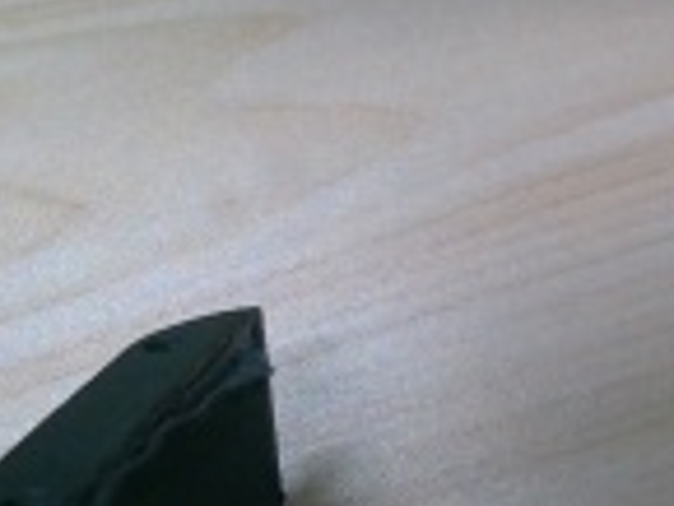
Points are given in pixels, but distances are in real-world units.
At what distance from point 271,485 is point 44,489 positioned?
3.1cm

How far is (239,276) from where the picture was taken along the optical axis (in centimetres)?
13.6

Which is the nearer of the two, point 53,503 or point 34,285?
point 53,503

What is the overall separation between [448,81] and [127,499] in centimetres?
9.1

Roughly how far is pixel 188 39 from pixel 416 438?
0.239 ft

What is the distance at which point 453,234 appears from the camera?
0.438 feet

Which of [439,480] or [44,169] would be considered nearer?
[439,480]

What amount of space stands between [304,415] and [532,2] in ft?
0.24

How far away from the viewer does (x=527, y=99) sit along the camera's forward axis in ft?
0.47

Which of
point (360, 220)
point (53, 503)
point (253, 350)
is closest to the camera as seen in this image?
point (53, 503)

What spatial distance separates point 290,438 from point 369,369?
0.01m

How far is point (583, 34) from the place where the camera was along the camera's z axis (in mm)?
147

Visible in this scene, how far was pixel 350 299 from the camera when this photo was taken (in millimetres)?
131

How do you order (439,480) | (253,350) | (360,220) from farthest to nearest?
(360,220), (439,480), (253,350)

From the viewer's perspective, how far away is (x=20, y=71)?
16.2 cm

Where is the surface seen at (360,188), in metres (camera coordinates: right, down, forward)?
(0.004, -0.009, 0.140)

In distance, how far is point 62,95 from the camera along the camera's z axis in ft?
0.52

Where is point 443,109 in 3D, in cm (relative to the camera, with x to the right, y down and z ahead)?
(1.5, -2.0, 14.5)

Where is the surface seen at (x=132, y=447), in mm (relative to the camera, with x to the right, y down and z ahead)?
(-14, 14, 74)

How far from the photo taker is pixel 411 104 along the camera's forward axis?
14.6 cm

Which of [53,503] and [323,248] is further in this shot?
[323,248]

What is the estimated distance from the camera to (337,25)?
0.16 m

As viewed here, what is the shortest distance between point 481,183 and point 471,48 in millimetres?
24
